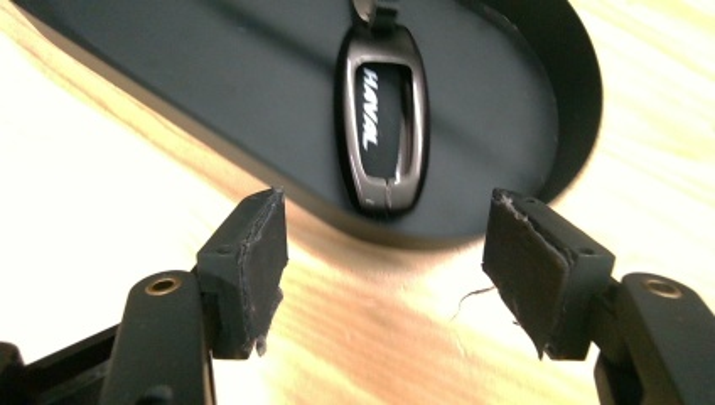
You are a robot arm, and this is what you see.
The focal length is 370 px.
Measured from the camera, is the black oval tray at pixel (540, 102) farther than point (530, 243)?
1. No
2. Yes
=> 2.
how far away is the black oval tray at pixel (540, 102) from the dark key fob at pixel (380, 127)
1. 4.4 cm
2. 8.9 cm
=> 2.
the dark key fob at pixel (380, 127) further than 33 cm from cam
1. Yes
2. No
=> 2.
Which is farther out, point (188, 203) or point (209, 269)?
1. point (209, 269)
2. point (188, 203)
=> 2.
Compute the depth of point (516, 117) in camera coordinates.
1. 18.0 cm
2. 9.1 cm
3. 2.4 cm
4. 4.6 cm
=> 1.
